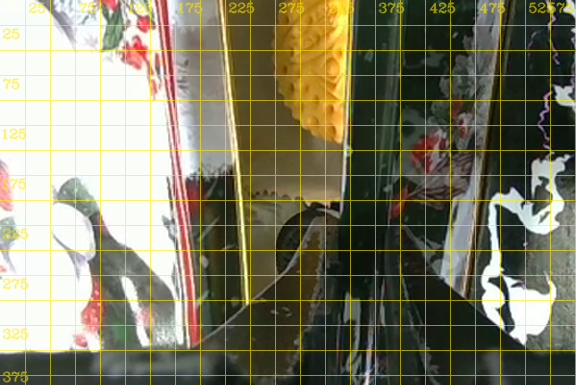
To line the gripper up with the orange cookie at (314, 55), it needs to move 14 mm to the left.
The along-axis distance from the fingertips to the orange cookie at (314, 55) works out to 49 mm.
